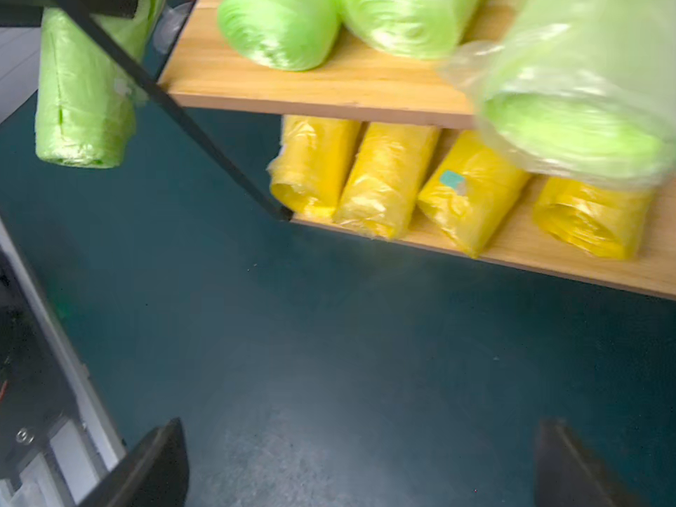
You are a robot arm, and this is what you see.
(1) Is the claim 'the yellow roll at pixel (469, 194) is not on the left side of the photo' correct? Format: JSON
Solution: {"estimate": "yes"}
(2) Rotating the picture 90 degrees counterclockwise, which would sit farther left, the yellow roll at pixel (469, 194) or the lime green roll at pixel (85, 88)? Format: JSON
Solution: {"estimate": "the lime green roll"}
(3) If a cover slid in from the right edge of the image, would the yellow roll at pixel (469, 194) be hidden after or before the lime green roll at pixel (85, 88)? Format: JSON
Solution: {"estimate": "before"}
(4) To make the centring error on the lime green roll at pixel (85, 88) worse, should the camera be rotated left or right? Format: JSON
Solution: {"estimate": "right"}
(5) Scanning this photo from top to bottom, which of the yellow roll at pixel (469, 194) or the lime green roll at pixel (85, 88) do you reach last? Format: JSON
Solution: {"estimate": "the yellow roll"}
